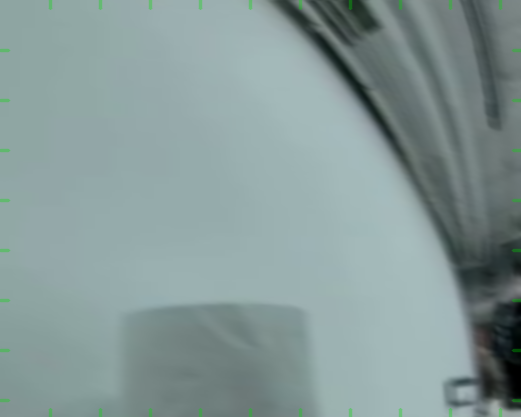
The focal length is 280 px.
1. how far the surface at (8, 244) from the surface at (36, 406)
8.3 cm
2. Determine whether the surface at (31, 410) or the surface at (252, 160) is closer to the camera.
The surface at (31, 410)
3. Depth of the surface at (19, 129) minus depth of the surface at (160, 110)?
-11.5 cm
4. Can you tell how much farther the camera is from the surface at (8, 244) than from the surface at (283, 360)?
2.3 cm
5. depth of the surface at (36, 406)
8.0 cm
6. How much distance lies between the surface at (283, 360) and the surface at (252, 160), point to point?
28.4 cm
